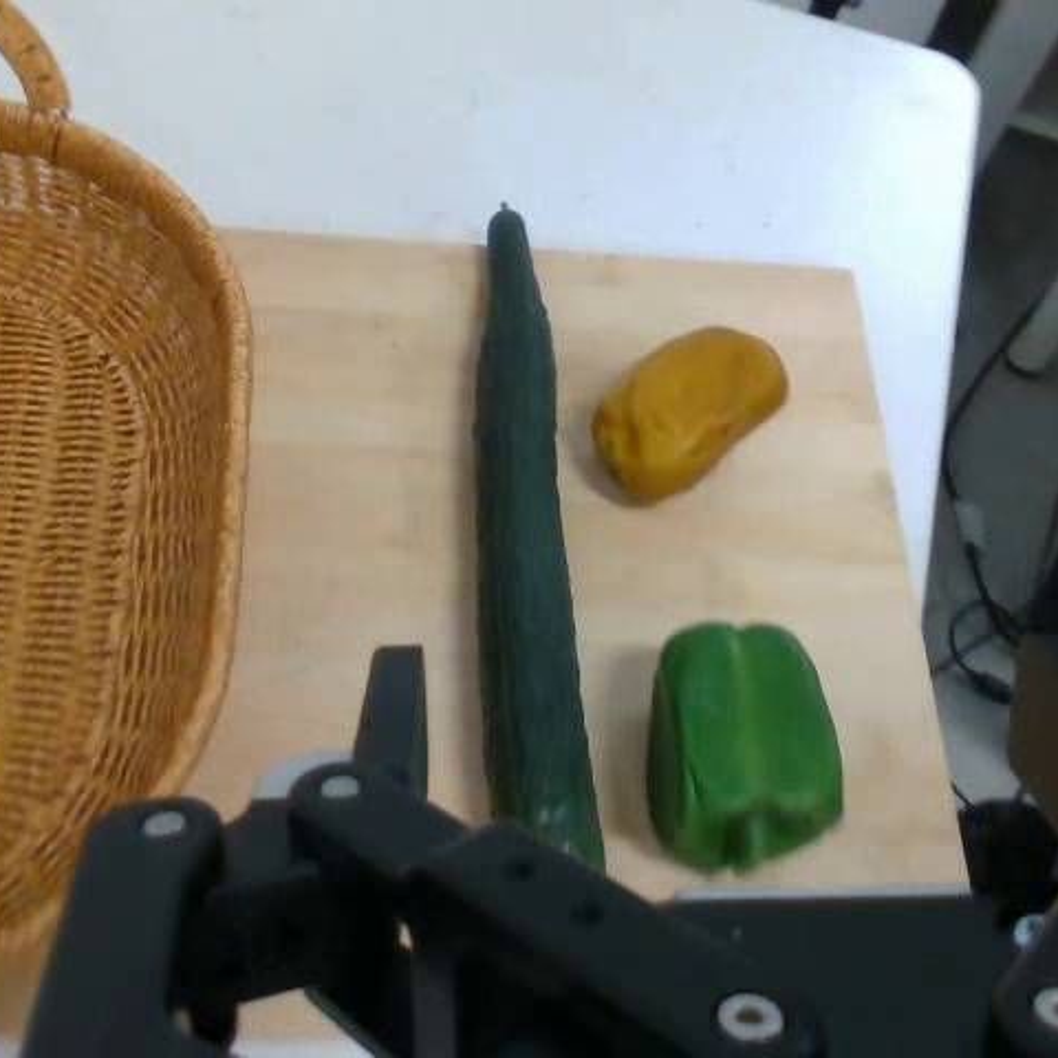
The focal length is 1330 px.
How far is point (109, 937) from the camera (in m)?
0.111
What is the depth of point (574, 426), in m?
0.604
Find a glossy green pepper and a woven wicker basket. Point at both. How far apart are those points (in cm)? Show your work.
Glossy green pepper: at (746, 754), depth: about 47.1 cm
Woven wicker basket: at (16, 677), depth: about 50.0 cm
Difference across the image: about 26.8 cm
Depth difference = 50.0 - 47.1 = 2.9 cm
Straight-line distance = sqrt(difference across the image^2 + depth difference^2) = sqrt(26.8^2 + 2.9^2) = 27.0 cm
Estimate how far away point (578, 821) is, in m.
0.476
